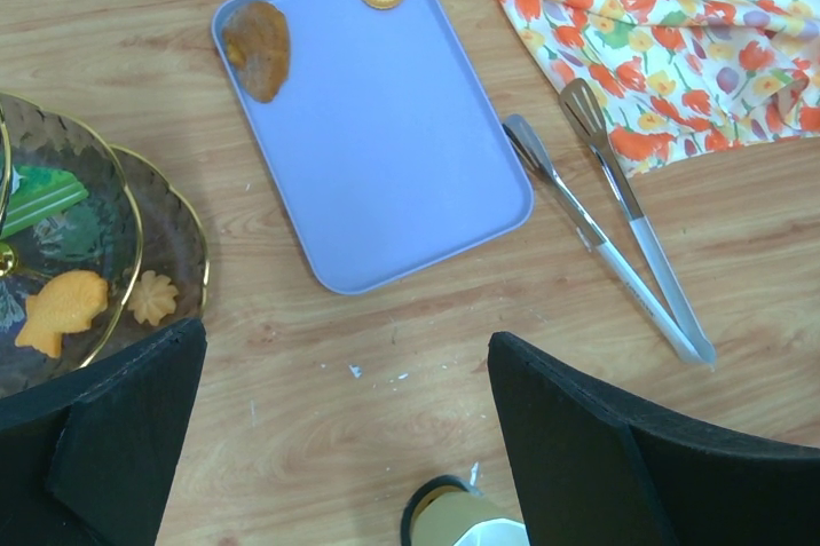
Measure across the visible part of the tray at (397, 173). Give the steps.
Physical size ~ 22.3 cm
Edges: (265, 160), (474, 71)
Size in the image = sqrt((474 - 265)**2 + (160 - 71)**2) = 227 px
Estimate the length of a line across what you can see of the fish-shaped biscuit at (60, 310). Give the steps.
Physical size ~ 6.2 cm
Edges: (22, 346), (99, 275)
Size in the image = sqrt((99 - 22)**2 + (346 - 275)**2) = 105 px
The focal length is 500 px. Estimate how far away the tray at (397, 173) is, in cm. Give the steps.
Distance = focal length * physical size / size in the image = 500 * 22.3 / 227 = 49.1 cm
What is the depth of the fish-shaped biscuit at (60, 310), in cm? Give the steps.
Distance = focal length * physical size / size in the image = 500 * 6.2 / 105 = 29.5 cm
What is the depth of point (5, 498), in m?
0.064
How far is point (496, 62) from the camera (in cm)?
49.6
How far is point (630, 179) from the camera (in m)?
0.489
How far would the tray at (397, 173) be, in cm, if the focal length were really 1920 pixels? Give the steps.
Distance = focal length * physical size / size in the image = 1920 * 22.3 / 227 = 188.6 cm
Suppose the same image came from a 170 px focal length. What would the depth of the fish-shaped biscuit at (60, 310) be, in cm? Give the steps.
Distance = focal length * physical size / size in the image = 170 * 6.2 / 105 = 10.0 cm
